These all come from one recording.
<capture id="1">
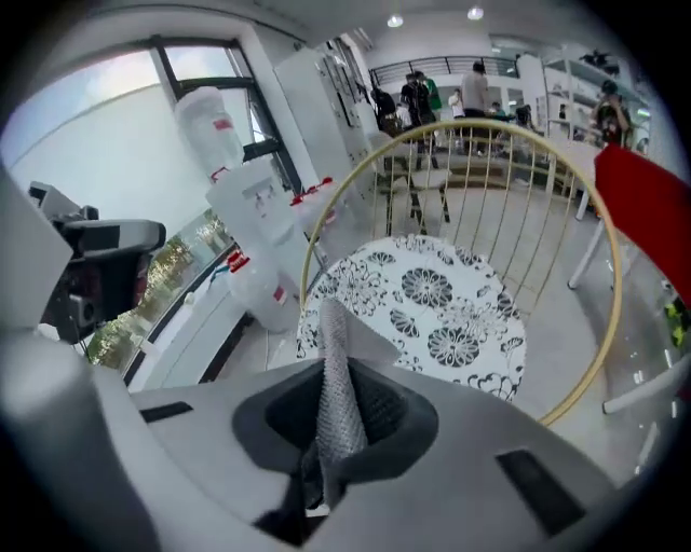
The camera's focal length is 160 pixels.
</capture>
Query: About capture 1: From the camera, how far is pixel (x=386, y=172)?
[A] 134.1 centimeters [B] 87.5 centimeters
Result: [B] 87.5 centimeters
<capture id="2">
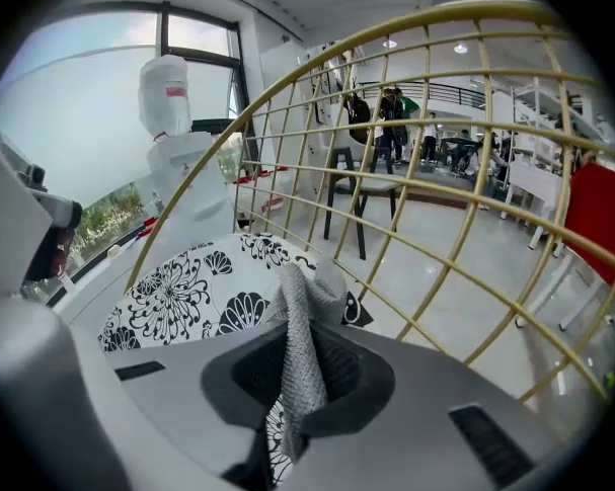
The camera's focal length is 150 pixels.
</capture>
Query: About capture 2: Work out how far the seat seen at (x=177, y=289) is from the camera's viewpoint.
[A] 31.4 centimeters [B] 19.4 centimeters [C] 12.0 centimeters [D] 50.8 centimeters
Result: [B] 19.4 centimeters
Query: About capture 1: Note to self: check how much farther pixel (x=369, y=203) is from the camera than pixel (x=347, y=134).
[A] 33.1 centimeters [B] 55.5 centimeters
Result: [B] 55.5 centimeters
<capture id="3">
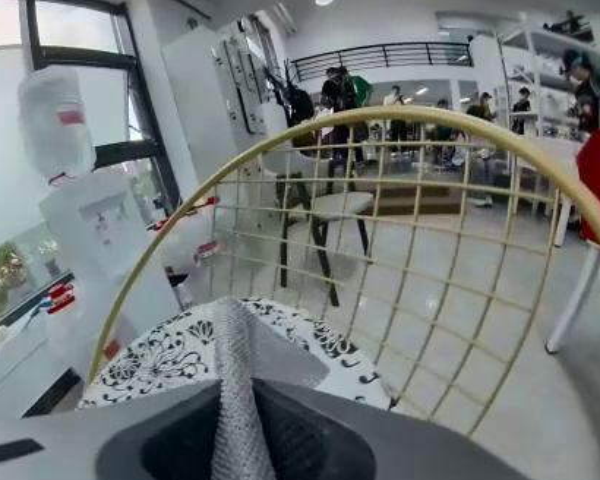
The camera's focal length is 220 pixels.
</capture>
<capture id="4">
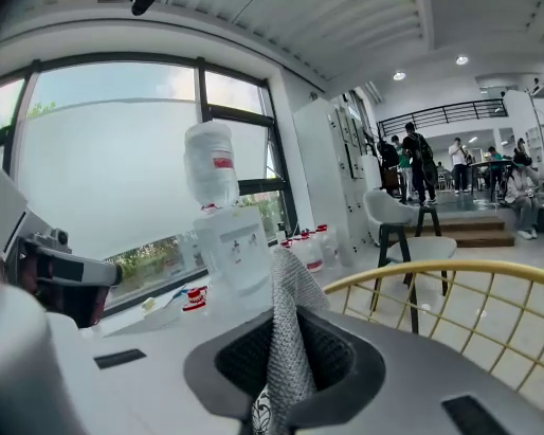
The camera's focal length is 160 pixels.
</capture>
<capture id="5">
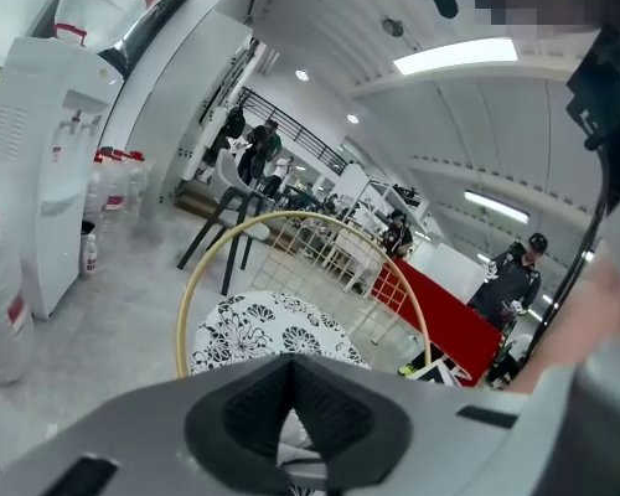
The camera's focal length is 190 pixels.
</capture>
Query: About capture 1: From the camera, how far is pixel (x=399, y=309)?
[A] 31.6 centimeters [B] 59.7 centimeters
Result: [A] 31.6 centimeters
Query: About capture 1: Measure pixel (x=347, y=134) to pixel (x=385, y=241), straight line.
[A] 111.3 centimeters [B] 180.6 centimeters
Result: [B] 180.6 centimeters
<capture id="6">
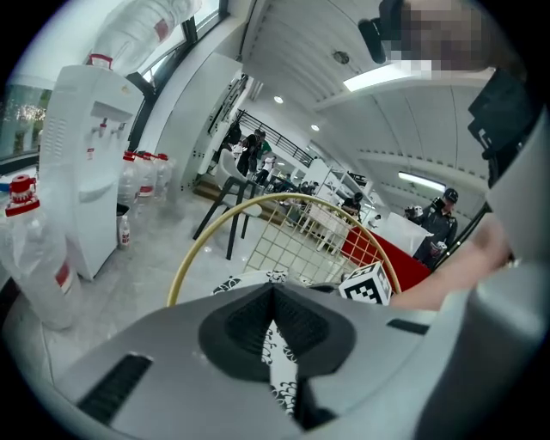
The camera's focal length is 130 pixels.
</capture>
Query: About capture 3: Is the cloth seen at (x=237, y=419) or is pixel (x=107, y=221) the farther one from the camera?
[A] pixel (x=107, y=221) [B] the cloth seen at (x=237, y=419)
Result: [A] pixel (x=107, y=221)
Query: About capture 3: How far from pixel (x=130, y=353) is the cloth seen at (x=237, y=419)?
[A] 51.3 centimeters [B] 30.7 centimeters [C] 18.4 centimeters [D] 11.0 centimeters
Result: [B] 30.7 centimeters
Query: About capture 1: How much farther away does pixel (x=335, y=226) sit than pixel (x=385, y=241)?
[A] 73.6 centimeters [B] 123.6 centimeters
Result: [B] 123.6 centimeters
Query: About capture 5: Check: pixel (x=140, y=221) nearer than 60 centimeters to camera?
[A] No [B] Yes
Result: [A] No
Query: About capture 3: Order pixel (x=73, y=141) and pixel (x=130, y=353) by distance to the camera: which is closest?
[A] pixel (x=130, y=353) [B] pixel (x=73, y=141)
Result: [A] pixel (x=130, y=353)
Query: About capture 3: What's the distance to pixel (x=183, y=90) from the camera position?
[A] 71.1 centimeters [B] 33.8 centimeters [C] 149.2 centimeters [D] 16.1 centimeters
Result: [C] 149.2 centimeters
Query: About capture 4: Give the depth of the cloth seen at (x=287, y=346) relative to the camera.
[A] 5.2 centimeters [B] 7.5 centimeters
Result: [B] 7.5 centimeters
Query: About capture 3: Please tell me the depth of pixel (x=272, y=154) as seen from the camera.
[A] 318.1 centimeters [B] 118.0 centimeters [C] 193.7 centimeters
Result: [B] 118.0 centimeters
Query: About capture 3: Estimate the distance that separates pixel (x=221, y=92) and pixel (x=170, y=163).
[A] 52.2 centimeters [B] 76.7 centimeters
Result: [B] 76.7 centimeters
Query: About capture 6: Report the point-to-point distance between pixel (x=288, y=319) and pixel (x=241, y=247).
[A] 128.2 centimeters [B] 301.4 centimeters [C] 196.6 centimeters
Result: [A] 128.2 centimeters
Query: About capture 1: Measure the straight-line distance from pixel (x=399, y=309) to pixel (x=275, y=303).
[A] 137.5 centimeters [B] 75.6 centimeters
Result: [B] 75.6 centimeters
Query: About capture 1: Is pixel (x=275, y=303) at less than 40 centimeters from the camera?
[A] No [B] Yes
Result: [A] No
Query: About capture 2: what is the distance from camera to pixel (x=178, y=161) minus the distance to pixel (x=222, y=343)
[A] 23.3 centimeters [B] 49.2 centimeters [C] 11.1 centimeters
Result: [B] 49.2 centimeters
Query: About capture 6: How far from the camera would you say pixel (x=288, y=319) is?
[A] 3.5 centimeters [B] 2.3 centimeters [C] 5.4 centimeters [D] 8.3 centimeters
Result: [D] 8.3 centimeters
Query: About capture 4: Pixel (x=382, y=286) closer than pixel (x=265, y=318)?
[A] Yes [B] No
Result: [B] No
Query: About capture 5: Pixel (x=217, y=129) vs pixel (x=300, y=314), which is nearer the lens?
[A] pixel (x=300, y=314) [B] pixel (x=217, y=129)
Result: [A] pixel (x=300, y=314)
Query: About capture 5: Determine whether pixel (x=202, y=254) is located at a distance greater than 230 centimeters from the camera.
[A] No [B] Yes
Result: [A] No
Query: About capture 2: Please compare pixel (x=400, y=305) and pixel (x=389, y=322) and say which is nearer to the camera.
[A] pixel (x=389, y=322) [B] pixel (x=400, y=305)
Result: [A] pixel (x=389, y=322)
